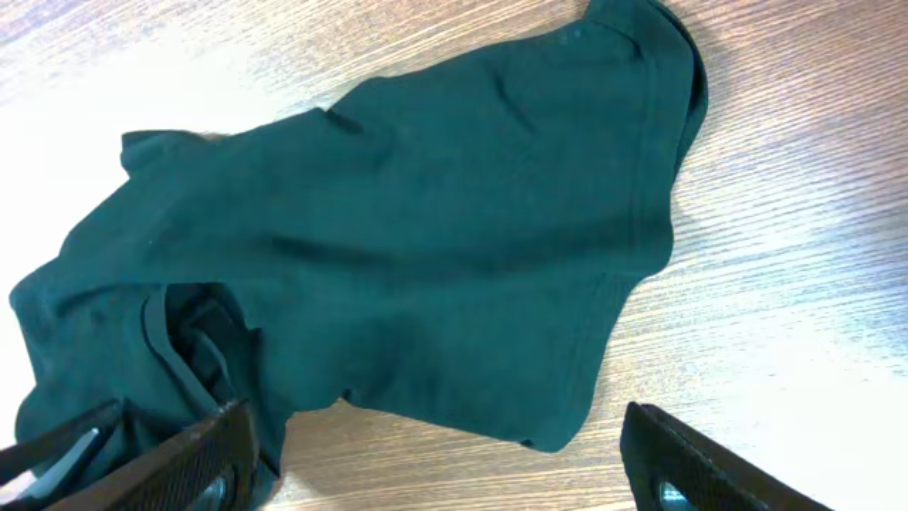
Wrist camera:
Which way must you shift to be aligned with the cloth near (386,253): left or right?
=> left
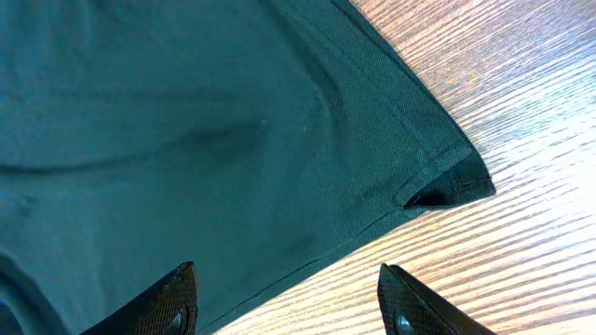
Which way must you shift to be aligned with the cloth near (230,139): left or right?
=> left
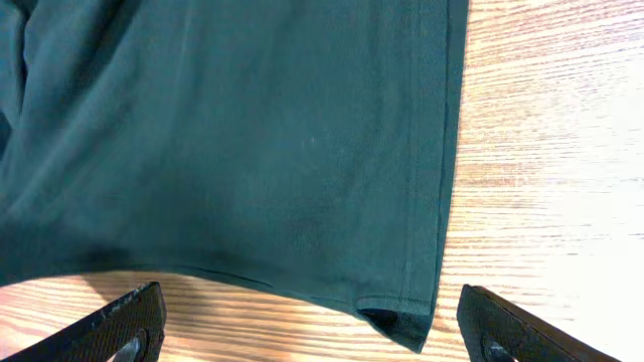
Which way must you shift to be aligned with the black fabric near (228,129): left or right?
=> left
